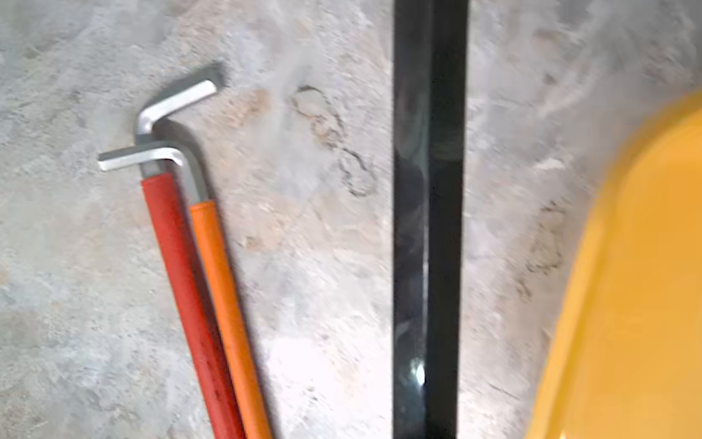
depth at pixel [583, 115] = 22 centimetres
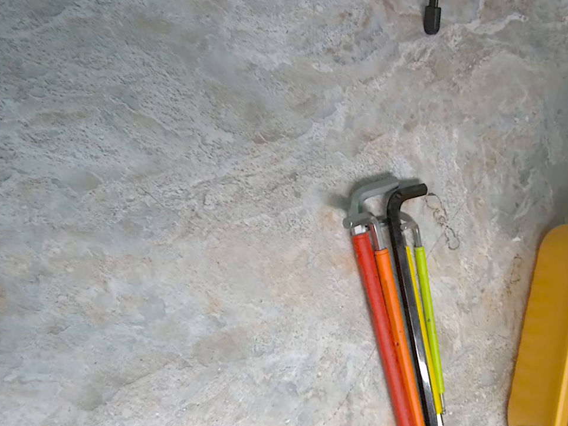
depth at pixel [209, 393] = 29 centimetres
